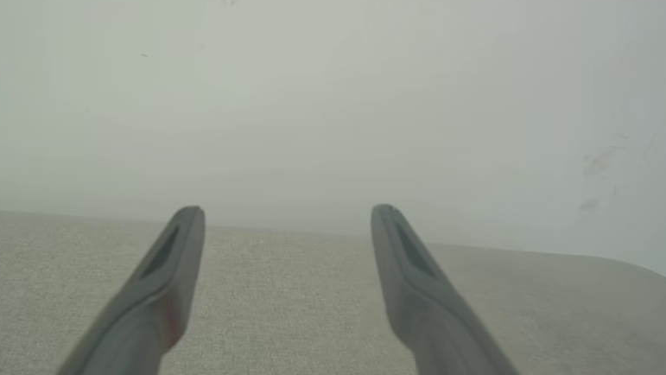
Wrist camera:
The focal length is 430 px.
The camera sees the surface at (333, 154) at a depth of 709 mm.
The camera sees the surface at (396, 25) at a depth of 652 mm.
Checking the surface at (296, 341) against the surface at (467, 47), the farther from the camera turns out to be the surface at (467, 47).
